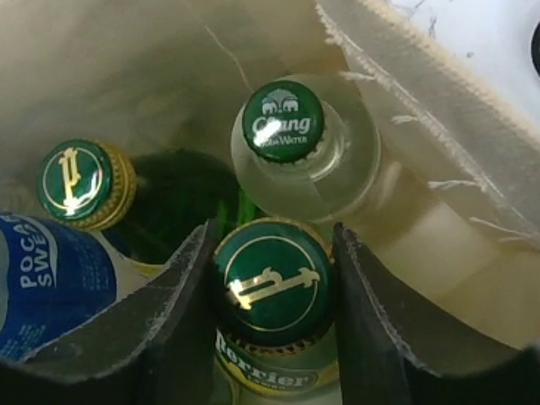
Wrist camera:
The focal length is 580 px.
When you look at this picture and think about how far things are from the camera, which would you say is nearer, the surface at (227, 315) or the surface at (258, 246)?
Of the surface at (227, 315) and the surface at (258, 246), the shallower in depth is the surface at (227, 315).
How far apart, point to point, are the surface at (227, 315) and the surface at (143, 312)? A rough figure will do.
Taking depth into account, the surface at (227, 315) and the surface at (143, 312) are 13 millimeters apart.
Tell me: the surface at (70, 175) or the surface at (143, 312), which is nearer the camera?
The surface at (70, 175) and the surface at (143, 312) differ in depth, and the closer of them is the surface at (143, 312).
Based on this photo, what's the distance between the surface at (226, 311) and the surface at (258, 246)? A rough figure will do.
The surface at (226, 311) and the surface at (258, 246) are 30 millimeters apart.
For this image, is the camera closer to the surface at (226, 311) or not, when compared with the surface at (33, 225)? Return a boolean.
true
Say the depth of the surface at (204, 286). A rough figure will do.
The picture puts the surface at (204, 286) at a depth of 106 millimeters.
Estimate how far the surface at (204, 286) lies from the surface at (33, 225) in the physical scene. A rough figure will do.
The distance from the surface at (33, 225) to the surface at (204, 286) is 123 millimeters.
